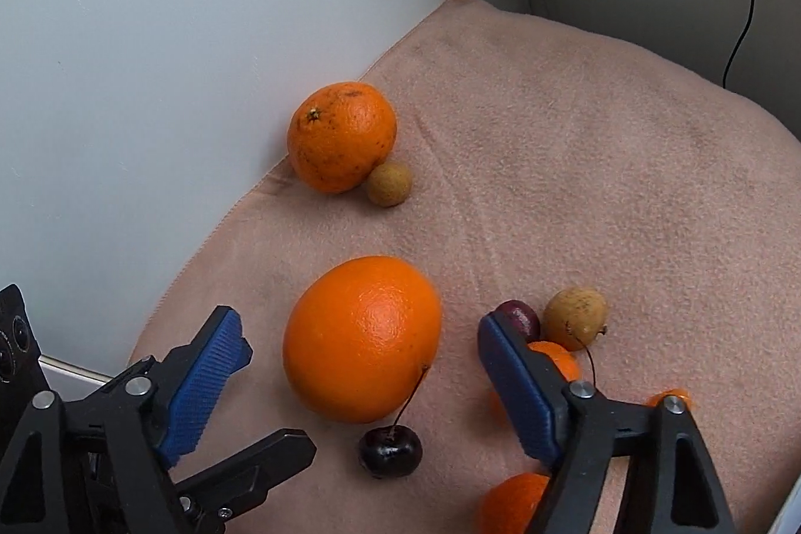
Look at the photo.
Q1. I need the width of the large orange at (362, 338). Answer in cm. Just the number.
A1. 5.8

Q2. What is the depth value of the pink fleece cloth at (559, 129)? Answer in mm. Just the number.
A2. 182

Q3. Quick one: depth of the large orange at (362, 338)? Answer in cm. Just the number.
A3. 12.6

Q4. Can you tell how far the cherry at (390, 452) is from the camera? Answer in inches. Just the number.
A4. 5.0

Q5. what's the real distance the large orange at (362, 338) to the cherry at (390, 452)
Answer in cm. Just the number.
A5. 5.4

